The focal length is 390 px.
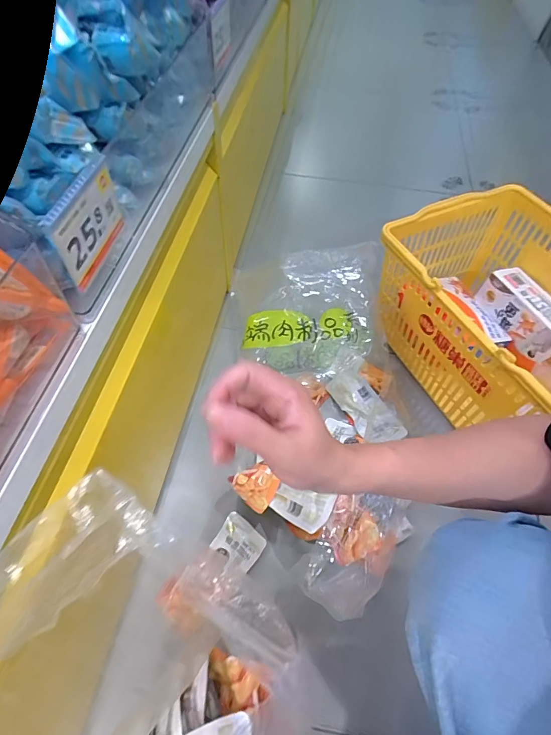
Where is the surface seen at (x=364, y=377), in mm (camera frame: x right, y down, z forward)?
(162, 18, 714)

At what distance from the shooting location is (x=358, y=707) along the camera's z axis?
0.502 m

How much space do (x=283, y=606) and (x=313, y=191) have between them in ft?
3.664

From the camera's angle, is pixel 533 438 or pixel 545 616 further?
pixel 533 438

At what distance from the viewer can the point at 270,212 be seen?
4.453ft

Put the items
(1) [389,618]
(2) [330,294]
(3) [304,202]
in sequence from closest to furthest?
(1) [389,618]
(2) [330,294]
(3) [304,202]

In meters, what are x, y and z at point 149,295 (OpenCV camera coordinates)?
(-0.153, -0.087, 0.477)

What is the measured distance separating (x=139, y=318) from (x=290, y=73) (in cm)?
124.4

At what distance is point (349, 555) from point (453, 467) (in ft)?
0.951

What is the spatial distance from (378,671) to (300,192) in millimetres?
1204

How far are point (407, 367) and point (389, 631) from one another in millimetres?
456

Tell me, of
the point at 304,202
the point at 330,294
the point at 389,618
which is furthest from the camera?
the point at 304,202

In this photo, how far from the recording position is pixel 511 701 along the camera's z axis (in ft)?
0.737

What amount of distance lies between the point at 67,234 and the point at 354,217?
1153 millimetres

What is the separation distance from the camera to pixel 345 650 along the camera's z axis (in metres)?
0.535

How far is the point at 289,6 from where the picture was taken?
1137mm

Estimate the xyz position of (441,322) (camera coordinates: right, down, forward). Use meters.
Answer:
(0.263, -0.072, 0.621)

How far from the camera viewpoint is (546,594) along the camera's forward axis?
233 millimetres

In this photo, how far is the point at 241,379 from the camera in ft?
0.865

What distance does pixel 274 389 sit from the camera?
0.270 meters

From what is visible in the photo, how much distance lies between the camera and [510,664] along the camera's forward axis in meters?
0.224

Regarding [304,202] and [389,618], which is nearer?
[389,618]

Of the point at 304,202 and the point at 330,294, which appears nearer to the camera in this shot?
the point at 330,294
